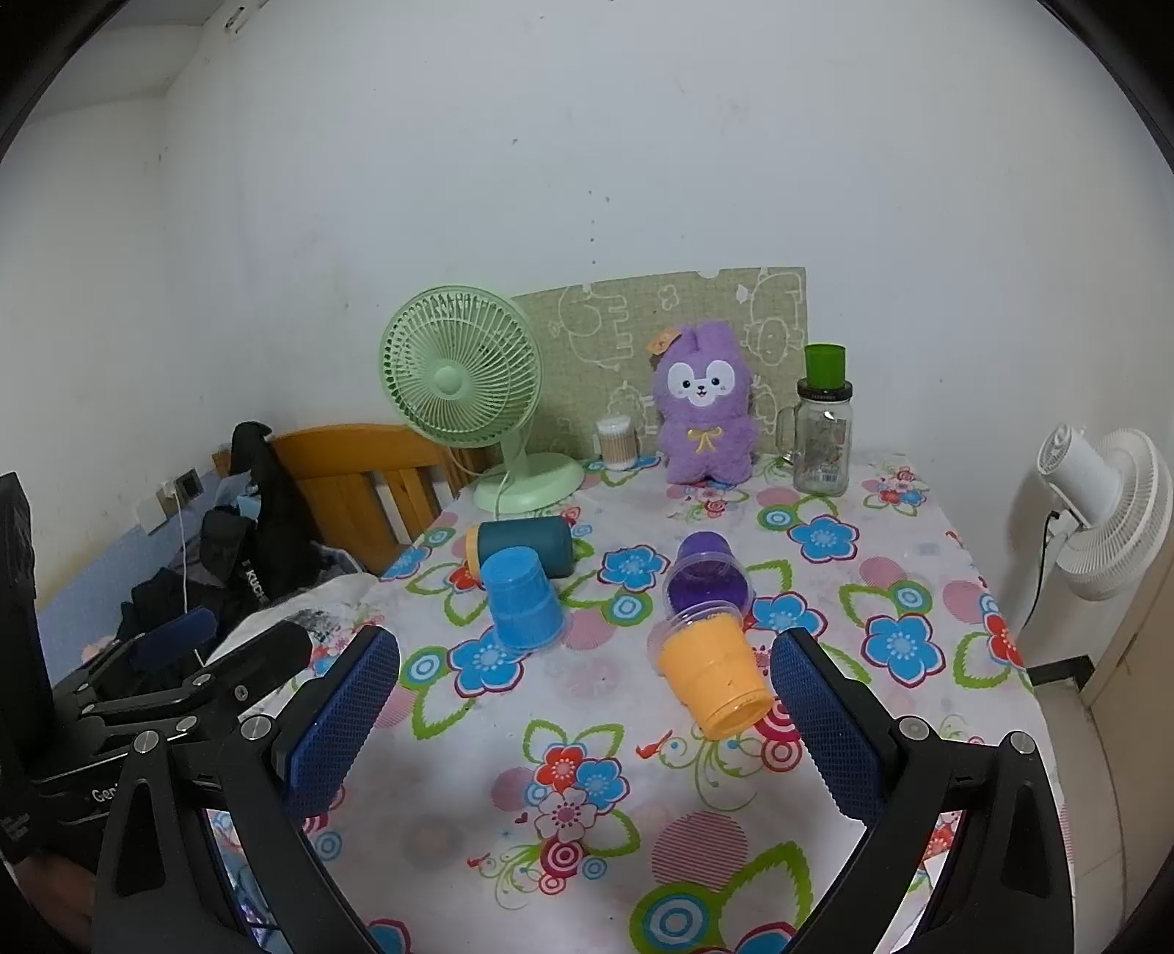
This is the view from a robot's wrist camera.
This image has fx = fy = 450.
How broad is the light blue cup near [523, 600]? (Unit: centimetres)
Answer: approx. 6 centimetres
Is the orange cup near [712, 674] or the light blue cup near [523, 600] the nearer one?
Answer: the orange cup
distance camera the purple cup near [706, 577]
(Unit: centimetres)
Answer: approx. 38 centimetres
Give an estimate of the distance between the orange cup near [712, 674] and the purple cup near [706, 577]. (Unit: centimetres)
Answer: approx. 12 centimetres
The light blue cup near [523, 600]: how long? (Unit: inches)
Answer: approx. 4 inches
